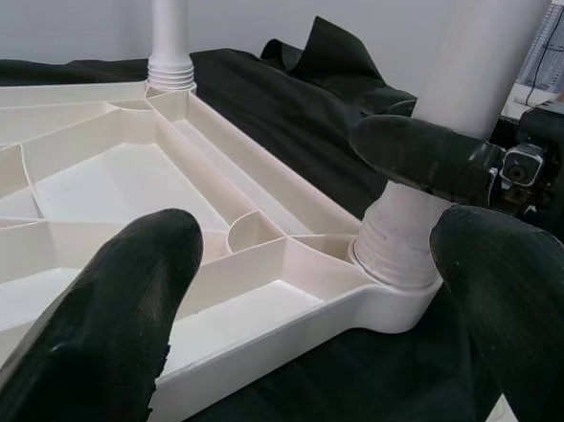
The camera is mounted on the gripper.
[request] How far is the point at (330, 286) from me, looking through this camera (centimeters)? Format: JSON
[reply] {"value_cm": 21.0}
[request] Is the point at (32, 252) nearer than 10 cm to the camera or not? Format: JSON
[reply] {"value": false}
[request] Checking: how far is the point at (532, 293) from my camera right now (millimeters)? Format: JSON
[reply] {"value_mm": 67}
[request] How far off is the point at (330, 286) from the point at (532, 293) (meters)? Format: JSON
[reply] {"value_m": 0.147}
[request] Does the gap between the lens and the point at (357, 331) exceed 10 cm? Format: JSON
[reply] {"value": true}
